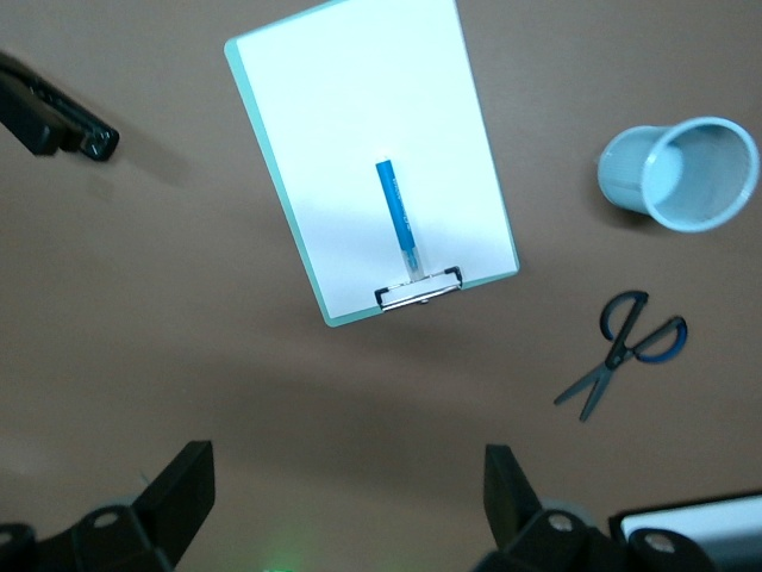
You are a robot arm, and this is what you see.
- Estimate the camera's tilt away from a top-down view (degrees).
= 16
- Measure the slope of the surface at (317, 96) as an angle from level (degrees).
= 0
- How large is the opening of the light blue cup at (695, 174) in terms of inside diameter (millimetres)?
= 82
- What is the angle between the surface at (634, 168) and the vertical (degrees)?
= 2
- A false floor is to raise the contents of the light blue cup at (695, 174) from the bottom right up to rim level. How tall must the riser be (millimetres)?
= 91
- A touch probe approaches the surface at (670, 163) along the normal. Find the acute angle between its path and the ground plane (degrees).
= 78
